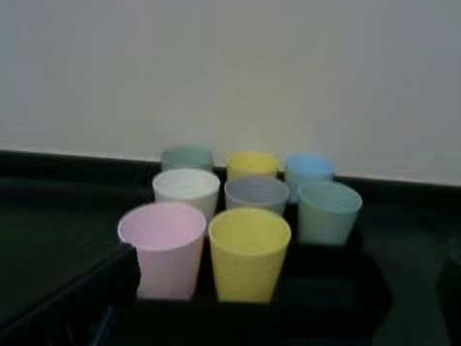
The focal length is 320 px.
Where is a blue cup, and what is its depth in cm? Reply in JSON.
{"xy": [299, 165], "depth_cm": 46.8}
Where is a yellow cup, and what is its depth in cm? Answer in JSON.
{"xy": [249, 230], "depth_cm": 31.9}
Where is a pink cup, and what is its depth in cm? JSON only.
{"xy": [160, 227], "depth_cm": 31.3}
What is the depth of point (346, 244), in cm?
38.3
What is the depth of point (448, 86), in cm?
47.8
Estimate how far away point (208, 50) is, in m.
0.440
